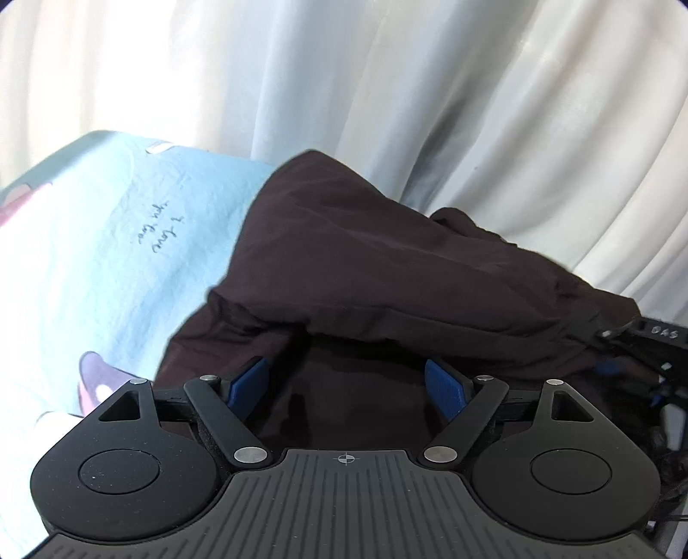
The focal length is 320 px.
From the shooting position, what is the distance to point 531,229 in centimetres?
48.4

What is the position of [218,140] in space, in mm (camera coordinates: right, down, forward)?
(-207, -233, 454)

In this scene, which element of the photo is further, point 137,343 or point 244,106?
point 244,106

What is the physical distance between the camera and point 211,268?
286mm

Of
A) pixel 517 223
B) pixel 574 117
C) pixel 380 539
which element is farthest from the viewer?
pixel 517 223

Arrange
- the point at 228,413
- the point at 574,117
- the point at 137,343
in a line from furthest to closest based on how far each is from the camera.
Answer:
the point at 574,117, the point at 137,343, the point at 228,413

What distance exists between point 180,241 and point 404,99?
0.328m

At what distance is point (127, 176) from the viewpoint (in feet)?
1.146

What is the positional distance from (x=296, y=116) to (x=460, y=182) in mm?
267

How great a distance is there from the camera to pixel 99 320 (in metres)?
0.212

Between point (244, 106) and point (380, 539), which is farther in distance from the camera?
point (244, 106)

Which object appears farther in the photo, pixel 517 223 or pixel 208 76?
pixel 517 223

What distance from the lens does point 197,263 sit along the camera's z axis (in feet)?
0.936

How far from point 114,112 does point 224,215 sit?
0.387 m

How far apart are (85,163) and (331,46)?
41.1 cm

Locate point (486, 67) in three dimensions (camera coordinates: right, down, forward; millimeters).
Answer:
(191, -294, 330)

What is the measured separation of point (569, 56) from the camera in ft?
0.896

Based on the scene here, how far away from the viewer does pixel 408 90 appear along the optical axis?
0.361 metres

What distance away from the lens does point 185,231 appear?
311mm

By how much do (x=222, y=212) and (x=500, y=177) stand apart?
15.89 inches

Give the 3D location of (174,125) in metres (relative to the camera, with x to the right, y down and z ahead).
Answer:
(-0.292, -0.270, 0.439)

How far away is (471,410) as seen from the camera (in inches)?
3.02

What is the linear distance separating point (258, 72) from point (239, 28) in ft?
0.259
